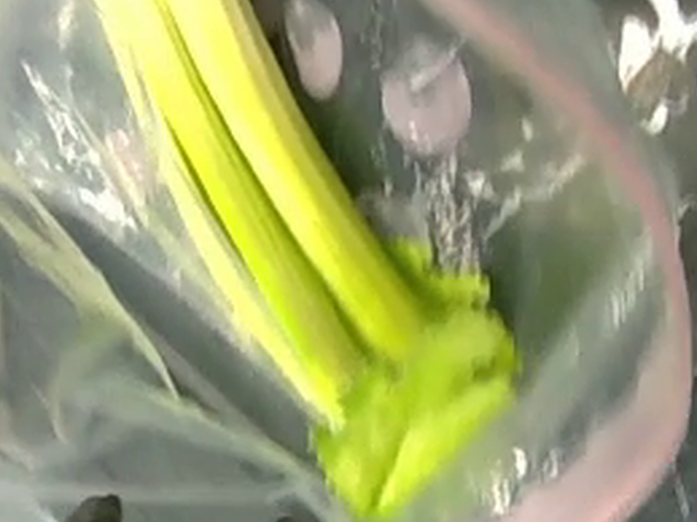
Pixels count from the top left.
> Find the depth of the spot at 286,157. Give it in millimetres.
Roughly 283 millimetres.
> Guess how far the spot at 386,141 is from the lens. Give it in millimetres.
294 millimetres.
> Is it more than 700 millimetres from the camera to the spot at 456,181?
nope
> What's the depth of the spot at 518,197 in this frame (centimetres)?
Looks like 27.5 centimetres.
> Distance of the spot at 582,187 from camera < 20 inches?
yep
